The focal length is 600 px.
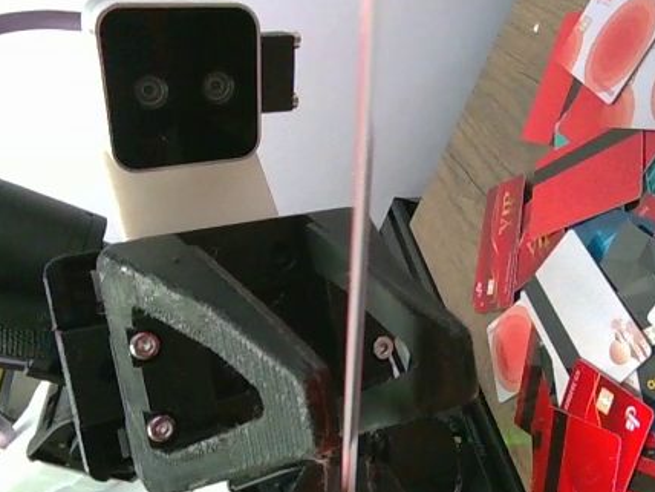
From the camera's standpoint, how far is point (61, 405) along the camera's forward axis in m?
0.291

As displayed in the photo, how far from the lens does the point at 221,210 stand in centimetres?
17.7

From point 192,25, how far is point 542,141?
0.957ft

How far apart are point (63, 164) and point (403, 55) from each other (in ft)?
1.076

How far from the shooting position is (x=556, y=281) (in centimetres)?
32.7

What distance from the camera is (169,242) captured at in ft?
0.486

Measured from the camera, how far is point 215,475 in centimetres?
13.1

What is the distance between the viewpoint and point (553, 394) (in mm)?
318

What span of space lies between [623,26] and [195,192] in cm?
28.2

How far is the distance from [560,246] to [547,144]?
0.295 ft

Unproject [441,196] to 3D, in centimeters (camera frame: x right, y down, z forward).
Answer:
(10.0, -4.3, 52.9)

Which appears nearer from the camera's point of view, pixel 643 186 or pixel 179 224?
pixel 179 224

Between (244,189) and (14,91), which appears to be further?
(14,91)

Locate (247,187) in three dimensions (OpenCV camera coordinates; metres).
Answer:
(-0.024, -0.017, 0.182)

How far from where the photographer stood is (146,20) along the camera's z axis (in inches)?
6.14

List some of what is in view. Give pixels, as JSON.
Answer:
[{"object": "card", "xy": [363, 98]}]

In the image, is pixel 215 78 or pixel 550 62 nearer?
pixel 215 78

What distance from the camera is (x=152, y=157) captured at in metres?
0.170
